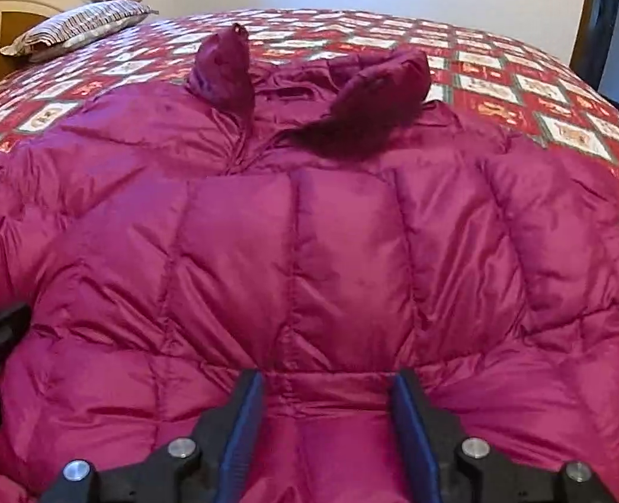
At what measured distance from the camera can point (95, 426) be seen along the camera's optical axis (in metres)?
0.089

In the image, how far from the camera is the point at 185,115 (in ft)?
0.763

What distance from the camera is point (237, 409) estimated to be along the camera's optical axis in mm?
86

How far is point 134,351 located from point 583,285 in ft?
0.529

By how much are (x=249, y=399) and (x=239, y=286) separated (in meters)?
0.043

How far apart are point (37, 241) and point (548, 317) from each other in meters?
0.227

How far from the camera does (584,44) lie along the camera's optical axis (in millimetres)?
1364

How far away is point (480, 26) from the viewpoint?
154.5 cm

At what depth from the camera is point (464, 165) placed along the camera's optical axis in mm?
165

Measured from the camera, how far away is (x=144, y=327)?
0.117m

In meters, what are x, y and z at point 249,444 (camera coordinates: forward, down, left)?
(0.084, 0.050, 0.016)

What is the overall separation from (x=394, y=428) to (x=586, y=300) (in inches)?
3.20

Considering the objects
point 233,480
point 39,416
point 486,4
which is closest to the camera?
point 233,480

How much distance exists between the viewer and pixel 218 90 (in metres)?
0.240

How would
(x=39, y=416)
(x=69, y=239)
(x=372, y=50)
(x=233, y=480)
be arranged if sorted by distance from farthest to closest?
(x=372, y=50) → (x=69, y=239) → (x=39, y=416) → (x=233, y=480)

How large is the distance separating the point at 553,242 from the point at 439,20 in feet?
6.683

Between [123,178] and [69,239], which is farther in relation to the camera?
[123,178]

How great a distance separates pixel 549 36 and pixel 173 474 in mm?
2302

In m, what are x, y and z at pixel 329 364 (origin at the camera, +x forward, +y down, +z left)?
(0.116, 0.037, -0.006)

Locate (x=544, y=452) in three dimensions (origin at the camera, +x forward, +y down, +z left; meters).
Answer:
(0.071, 0.053, -0.063)

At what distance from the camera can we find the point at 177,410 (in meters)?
0.100

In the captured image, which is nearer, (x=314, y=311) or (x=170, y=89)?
(x=314, y=311)
